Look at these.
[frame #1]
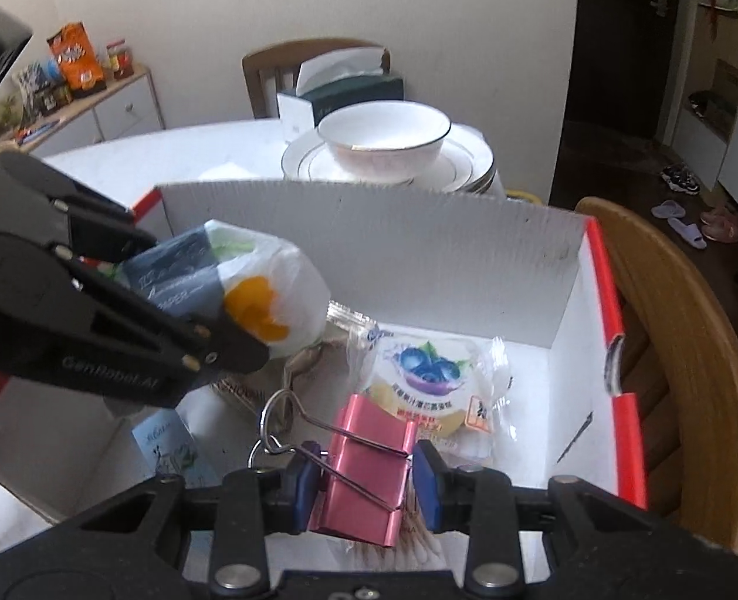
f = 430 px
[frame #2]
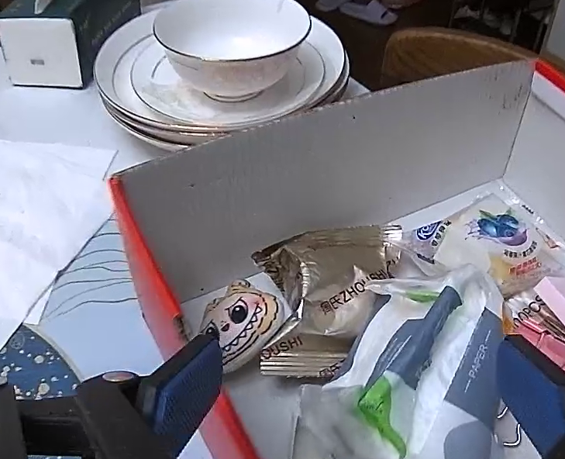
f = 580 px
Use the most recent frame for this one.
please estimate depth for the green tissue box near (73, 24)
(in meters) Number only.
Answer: 0.453
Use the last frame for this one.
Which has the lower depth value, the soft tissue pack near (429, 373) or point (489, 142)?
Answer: soft tissue pack near (429, 373)
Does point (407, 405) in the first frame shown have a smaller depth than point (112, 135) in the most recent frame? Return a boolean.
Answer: True
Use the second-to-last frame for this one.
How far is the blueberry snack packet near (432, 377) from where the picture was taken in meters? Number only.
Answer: 0.217
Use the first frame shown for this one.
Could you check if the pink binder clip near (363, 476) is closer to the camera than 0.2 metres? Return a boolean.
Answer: True
